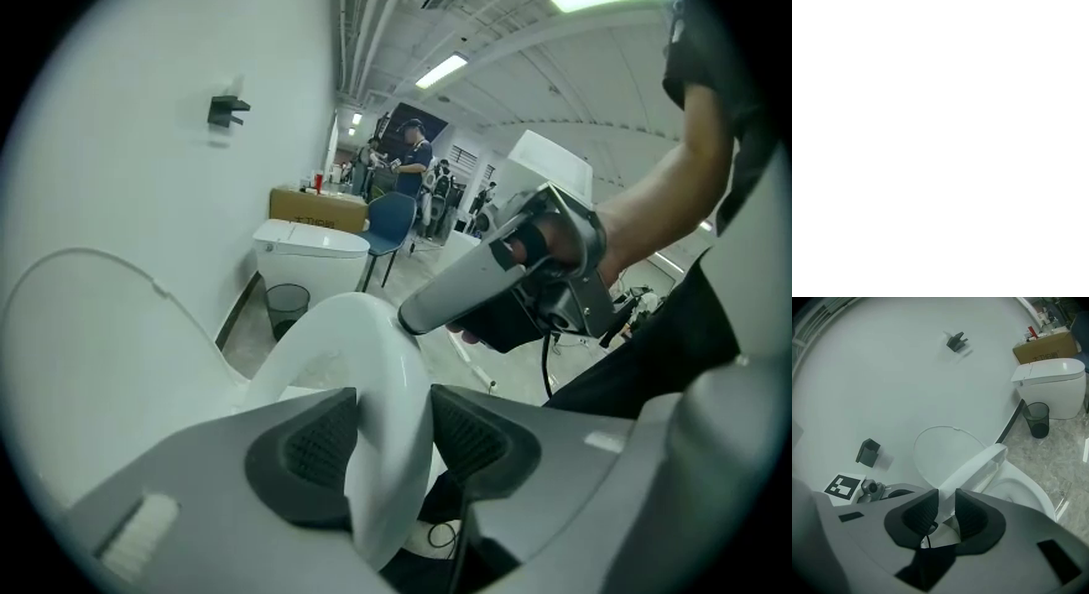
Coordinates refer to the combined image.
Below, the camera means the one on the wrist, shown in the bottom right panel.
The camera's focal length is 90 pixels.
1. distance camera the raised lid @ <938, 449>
43.7 cm
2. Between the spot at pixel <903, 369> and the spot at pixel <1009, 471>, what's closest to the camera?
the spot at pixel <1009, 471>
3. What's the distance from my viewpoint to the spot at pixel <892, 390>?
52.5 cm
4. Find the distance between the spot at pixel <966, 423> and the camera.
73.3 cm
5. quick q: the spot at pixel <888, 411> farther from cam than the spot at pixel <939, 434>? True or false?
true
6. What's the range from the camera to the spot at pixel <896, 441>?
63.6 cm
